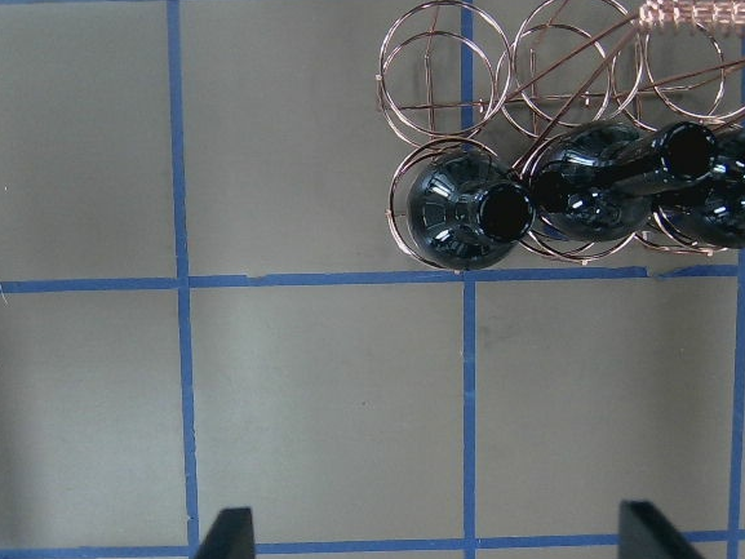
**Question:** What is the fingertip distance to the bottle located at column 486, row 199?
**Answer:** roughly 14.0 centimetres

